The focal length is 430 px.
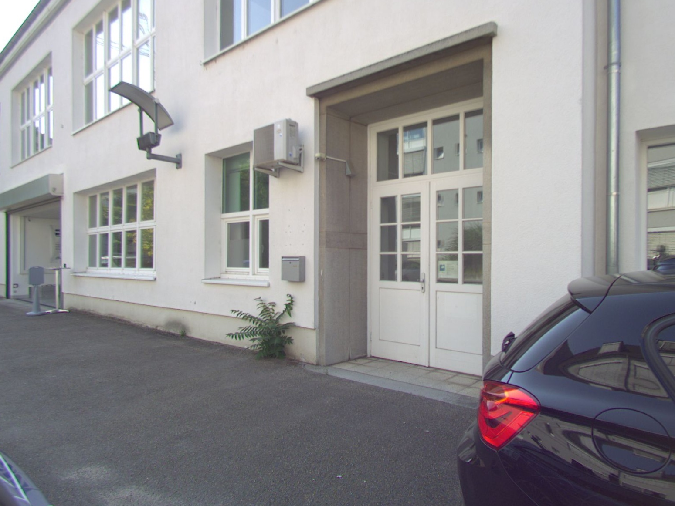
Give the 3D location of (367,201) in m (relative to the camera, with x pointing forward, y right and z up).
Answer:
(6.10, 0.42, 0.71)

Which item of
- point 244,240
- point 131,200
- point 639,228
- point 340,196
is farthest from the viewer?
point 131,200

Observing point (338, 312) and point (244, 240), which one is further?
point (244, 240)

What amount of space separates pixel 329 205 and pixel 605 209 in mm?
3111

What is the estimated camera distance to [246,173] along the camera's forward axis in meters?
8.09

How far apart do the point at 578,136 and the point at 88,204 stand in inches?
483

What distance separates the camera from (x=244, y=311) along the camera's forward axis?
21.6 feet

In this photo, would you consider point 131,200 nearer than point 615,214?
No

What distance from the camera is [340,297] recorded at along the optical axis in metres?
5.73

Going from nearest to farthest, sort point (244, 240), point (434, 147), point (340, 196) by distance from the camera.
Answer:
point (434, 147)
point (340, 196)
point (244, 240)

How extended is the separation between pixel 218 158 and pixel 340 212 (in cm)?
303

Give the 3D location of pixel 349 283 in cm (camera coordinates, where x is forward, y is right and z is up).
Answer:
(585, 17, -40)

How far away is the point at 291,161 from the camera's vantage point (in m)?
5.59

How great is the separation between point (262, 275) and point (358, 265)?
176 cm

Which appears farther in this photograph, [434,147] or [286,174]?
[286,174]

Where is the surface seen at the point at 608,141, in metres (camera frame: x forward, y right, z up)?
(3.89, 2.48, 0.99)

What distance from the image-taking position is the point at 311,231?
5627 mm

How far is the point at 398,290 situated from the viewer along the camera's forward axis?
5757mm

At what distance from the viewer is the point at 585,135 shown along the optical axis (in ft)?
11.5

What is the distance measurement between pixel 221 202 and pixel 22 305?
37.9ft

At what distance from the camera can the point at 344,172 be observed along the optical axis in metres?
5.80

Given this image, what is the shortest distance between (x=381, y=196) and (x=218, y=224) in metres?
3.17

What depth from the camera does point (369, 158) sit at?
6101 mm
